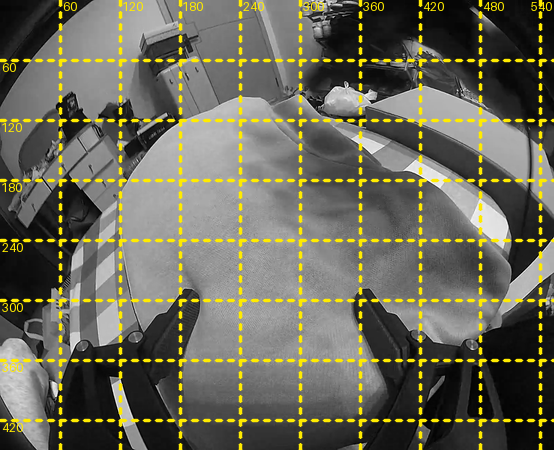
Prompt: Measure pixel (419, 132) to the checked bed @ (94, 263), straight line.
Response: 0.653 m.

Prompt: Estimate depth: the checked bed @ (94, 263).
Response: 0.321 m.

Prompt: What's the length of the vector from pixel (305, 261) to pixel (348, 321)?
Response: 0.044 m.

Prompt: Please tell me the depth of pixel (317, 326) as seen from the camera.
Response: 0.103 m.

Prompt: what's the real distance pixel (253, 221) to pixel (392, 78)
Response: 1.409 m.

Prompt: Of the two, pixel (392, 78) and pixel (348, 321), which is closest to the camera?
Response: Pixel (348, 321).

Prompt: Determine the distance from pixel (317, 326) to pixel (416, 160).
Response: 0.310 m.

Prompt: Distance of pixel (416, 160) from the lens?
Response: 0.273 m.

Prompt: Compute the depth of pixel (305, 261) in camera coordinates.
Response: 0.128 m.

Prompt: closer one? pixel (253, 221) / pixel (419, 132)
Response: Pixel (253, 221).

